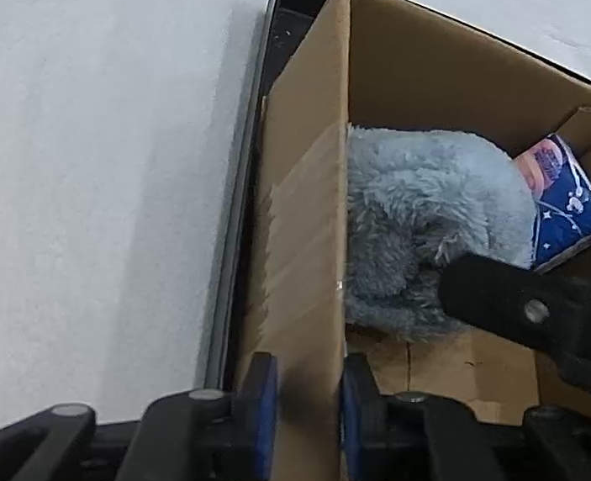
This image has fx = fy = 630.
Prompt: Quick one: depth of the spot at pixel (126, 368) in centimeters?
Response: I'd say 22.4 cm.

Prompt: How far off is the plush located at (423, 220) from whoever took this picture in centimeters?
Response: The depth is 20.1 cm.

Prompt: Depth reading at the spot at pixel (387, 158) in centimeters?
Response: The camera is 21.0 cm from the spot at pixel (387, 158).

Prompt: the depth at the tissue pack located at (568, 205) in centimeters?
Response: Approximately 24.9 cm.

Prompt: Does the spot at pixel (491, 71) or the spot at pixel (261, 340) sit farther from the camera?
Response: The spot at pixel (491, 71), I'd say.

